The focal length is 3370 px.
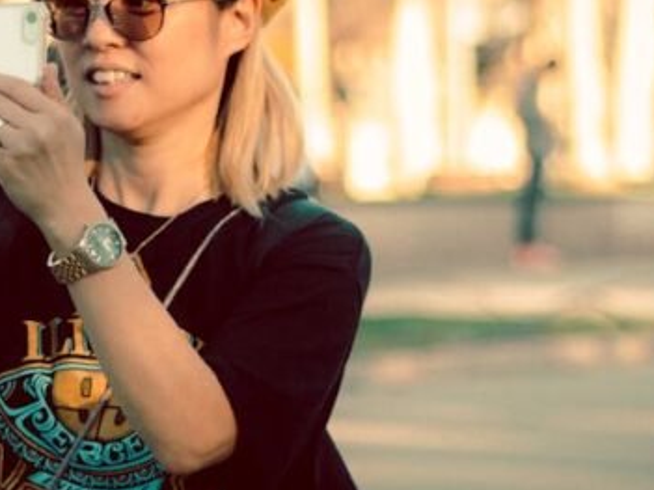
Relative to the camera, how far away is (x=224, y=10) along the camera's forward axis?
3.70 m

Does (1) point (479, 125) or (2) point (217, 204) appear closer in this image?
(2) point (217, 204)

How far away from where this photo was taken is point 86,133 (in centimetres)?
379

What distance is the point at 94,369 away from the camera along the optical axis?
3.55 m

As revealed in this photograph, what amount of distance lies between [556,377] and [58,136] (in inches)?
643

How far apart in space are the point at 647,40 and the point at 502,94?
35.7 feet

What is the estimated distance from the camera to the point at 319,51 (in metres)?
37.8

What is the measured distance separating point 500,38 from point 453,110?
7.10 m

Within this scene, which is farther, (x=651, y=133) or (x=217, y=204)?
(x=651, y=133)

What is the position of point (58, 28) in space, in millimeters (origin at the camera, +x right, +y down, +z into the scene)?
(-291, -235, 3647)

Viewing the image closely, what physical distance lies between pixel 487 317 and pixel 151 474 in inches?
734

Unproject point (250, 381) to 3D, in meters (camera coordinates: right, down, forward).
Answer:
(-0.08, 0.14, 3.44)

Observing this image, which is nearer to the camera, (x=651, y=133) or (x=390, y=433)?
(x=390, y=433)

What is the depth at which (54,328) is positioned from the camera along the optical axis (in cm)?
359

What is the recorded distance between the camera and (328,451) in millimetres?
3777

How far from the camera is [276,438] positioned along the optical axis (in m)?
3.46

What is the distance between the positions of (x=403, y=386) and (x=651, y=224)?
1507 cm

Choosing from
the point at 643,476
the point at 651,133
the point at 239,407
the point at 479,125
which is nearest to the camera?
the point at 239,407

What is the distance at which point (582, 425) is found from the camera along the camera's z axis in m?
16.4

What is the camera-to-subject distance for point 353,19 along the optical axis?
179 ft

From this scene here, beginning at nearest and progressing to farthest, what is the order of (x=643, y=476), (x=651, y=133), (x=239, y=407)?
(x=239, y=407) < (x=643, y=476) < (x=651, y=133)

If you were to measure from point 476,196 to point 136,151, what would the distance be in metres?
29.5

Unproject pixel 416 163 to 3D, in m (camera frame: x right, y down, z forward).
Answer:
(1.13, -1.04, 42.92)
